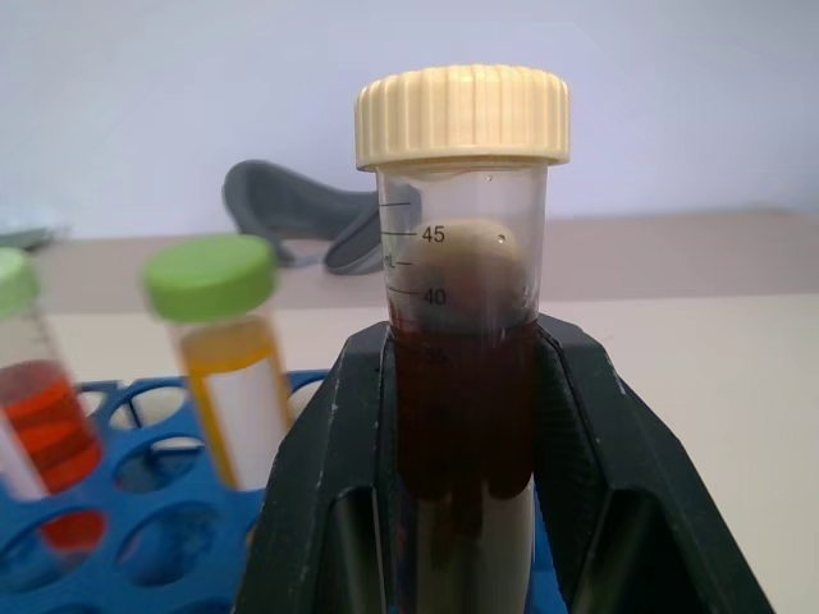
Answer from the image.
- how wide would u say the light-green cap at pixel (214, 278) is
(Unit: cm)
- 3.5 centimetres.
